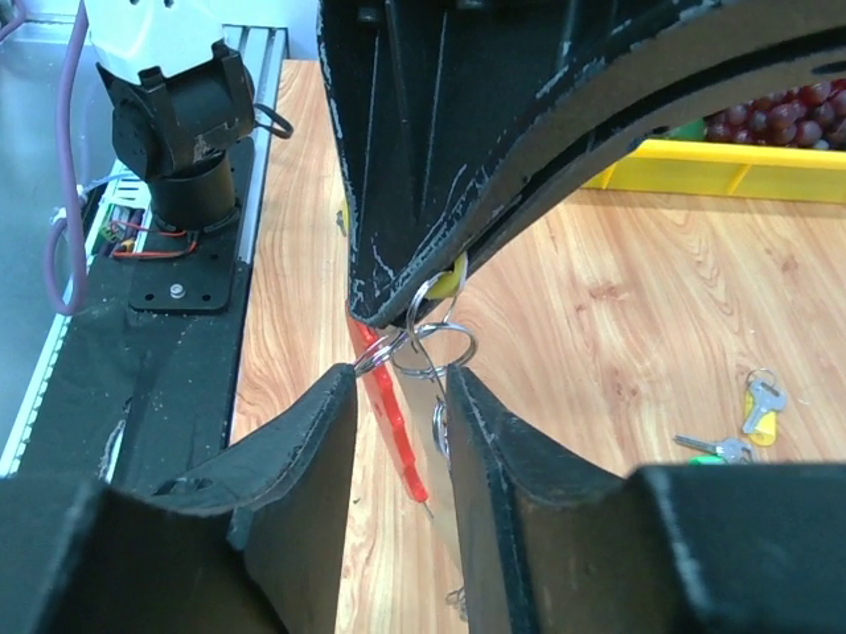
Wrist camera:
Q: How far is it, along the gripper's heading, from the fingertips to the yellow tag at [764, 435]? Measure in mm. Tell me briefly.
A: Roughly 106mm ahead of the tips.
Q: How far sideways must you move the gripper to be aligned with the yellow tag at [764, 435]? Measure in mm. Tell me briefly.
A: Probably 256mm to the right.
